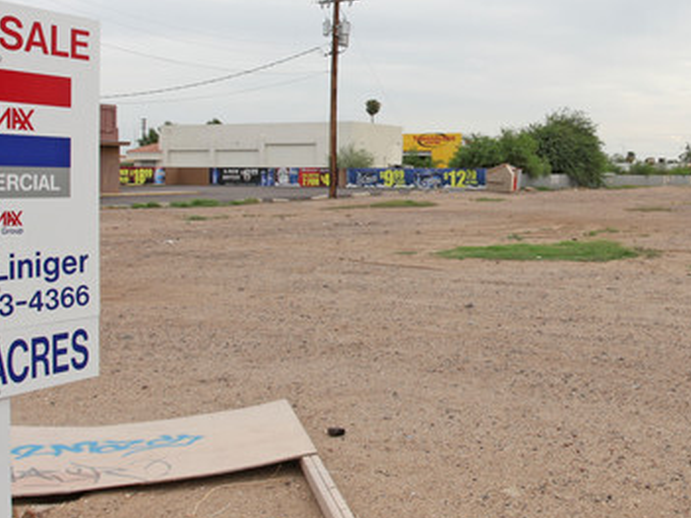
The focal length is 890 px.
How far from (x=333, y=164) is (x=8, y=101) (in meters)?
46.9

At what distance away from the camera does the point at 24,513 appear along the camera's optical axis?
514 centimetres

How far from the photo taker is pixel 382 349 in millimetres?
9106

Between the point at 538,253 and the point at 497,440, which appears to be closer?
the point at 497,440

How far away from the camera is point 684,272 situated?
1500 cm

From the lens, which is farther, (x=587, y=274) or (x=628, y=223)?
(x=628, y=223)

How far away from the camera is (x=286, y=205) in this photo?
41.1 m

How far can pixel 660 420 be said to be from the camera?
6195mm

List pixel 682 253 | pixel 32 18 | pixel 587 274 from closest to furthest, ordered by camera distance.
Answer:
pixel 32 18 → pixel 587 274 → pixel 682 253

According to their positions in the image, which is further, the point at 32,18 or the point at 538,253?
the point at 538,253

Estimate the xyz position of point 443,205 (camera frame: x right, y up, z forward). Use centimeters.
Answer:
(466, 247, 4150)

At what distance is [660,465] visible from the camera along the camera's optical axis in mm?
5271

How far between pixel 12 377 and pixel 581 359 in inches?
249

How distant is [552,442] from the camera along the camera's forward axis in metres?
5.83

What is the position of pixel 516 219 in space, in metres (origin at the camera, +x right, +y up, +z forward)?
(6.02, 1.36, 30.82)

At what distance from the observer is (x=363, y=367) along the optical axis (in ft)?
27.4

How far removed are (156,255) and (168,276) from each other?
385 centimetres

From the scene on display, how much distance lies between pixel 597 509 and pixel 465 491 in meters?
0.75

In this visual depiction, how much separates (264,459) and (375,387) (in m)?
2.18

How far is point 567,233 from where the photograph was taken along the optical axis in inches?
977

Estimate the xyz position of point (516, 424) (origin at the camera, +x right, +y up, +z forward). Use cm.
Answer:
(121, -116, 627)

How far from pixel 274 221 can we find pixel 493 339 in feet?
69.7

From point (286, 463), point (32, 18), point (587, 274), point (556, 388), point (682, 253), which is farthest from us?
point (682, 253)
